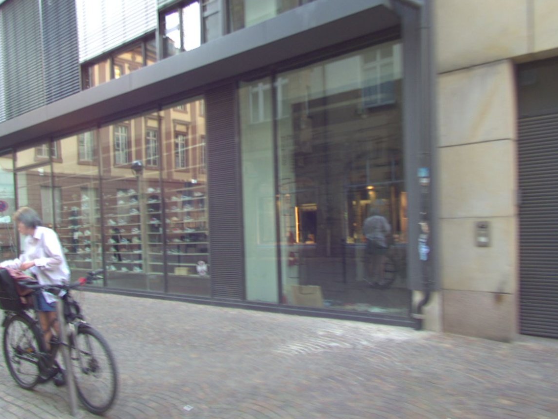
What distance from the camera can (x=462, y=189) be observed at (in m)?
6.15

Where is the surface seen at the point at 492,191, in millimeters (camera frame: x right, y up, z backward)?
(2381, 190, -5961)

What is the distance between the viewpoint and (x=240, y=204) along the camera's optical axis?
8119 mm

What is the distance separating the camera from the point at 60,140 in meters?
12.0

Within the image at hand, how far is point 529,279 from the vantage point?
6.03 m

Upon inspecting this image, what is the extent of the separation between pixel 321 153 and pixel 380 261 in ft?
25.2

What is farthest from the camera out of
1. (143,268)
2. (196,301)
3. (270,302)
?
(143,268)

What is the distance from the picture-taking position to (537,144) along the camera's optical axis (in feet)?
19.8

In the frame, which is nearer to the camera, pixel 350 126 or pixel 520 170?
pixel 520 170

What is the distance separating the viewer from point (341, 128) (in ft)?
41.1

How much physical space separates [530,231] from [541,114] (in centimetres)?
129

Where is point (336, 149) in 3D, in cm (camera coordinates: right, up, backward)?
(200, 210, -1831)

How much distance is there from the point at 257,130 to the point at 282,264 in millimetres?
2298

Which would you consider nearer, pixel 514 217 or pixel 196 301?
pixel 514 217

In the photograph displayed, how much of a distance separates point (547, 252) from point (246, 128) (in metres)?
4.68

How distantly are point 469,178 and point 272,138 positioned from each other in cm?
318

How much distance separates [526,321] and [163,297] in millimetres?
5982

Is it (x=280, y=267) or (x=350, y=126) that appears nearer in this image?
(x=280, y=267)

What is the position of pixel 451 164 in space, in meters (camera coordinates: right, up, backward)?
(2.02, 0.52, -6.22)

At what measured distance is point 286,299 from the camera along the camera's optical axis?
25.4ft

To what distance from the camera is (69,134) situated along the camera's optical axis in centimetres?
1201

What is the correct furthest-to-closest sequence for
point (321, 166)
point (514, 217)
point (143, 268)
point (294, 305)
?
point (321, 166) → point (143, 268) → point (294, 305) → point (514, 217)

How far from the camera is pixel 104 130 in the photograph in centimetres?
1086
